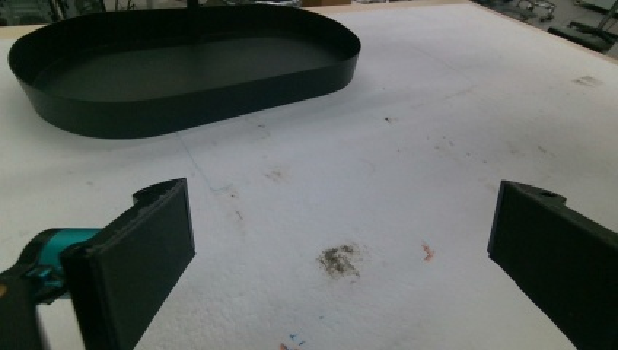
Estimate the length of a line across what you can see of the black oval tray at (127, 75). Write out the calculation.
True size ≈ 27.3 cm
Opposite edges: (20, 81), (356, 59)
Apparent size = sqrt((356 - 20)^2 + (81 - 59)^2) = 337 px
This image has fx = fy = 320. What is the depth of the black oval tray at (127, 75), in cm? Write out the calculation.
Depth = focal length * true size / apparent size = 320 * 27.3 / 337 = 25.9 cm
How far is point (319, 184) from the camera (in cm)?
21.7
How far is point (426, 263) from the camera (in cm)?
18.4
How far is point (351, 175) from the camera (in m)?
0.228
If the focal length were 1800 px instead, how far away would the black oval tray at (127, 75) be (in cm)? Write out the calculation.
Depth = focal length * true size / apparent size = 1800 * 27.3 / 337 = 145.8 cm
